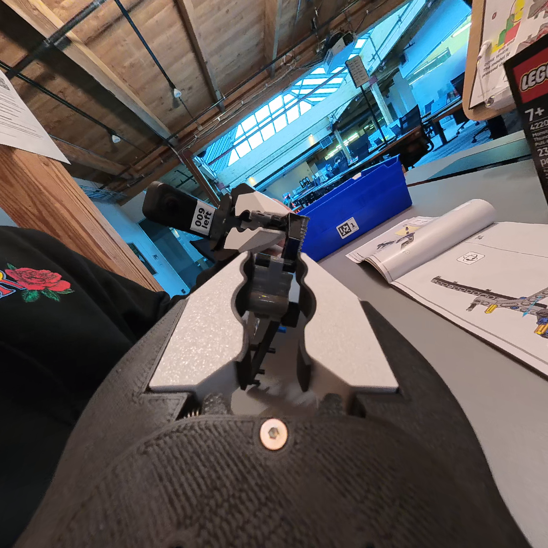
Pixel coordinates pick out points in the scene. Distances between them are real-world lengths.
Q1. How far is pixel (229, 218) located from pixel (121, 246)?
A1. 85 cm

Q2. How far is pixel (253, 111) located from pixel (544, 346)?
A2. 587 cm

Q3. How far is pixel (35, 506) located from pixel (506, 324)?
A3. 35 cm

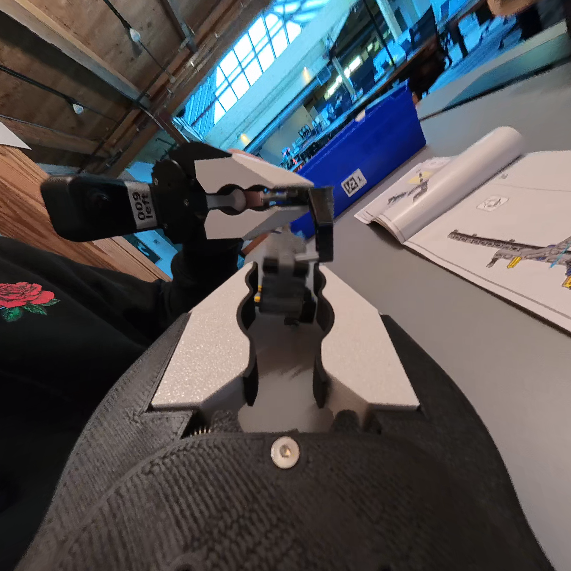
Q4. How far is pixel (64, 100) located from pixel (535, 399)?
A4. 509 cm

Q5. How far is pixel (546, 382) located from pixel (570, 460)?
A5. 3 cm

Q6. How far is pixel (11, 334) located from pixel (394, 224)?
A6. 38 cm

